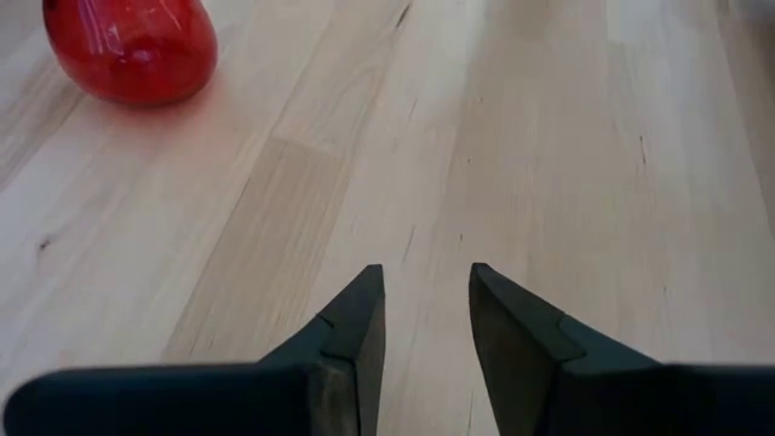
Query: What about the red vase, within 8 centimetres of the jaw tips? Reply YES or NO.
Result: NO
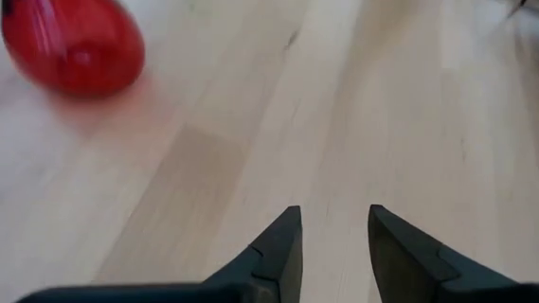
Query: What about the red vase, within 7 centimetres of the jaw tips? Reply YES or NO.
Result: NO
